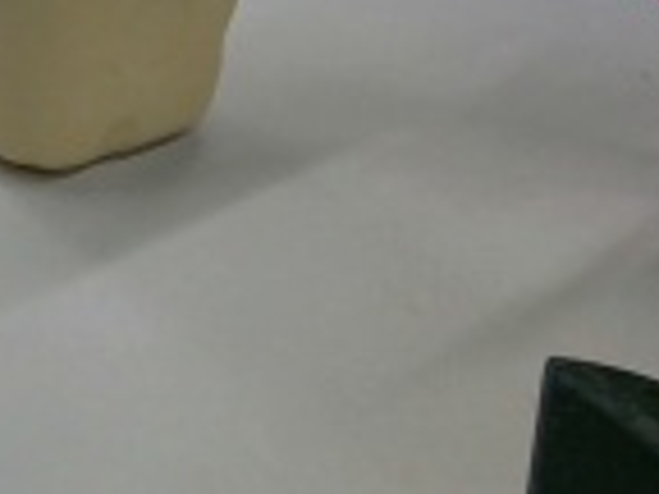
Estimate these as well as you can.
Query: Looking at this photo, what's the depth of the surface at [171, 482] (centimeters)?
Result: About 21.9 centimeters.
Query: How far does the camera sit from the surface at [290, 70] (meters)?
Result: Depth: 0.388 meters.
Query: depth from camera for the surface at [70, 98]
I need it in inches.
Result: 10.7 inches or so.
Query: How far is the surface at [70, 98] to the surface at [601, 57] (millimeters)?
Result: Around 267 millimeters.
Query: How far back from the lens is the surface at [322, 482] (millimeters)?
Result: Somewhere near 232 millimeters.
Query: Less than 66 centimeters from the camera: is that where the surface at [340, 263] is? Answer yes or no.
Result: Yes
